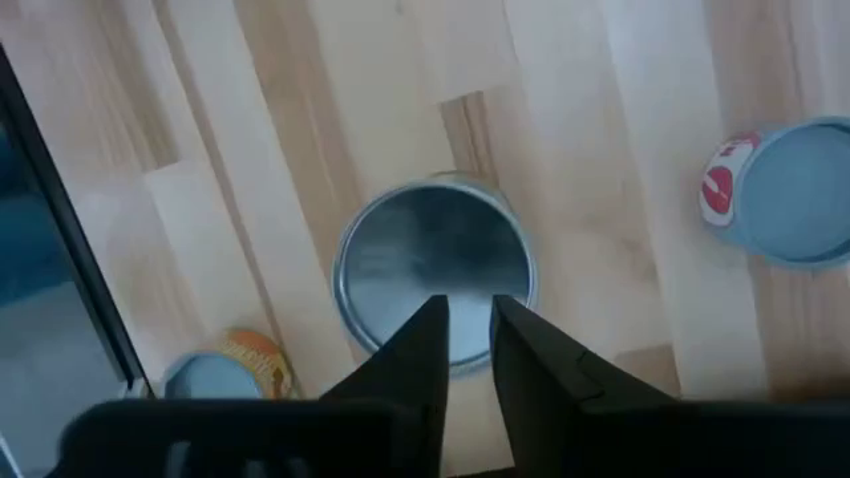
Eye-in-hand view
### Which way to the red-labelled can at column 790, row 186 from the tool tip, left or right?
right

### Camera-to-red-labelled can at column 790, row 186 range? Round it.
roughly 19 cm

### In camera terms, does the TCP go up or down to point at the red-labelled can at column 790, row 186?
up

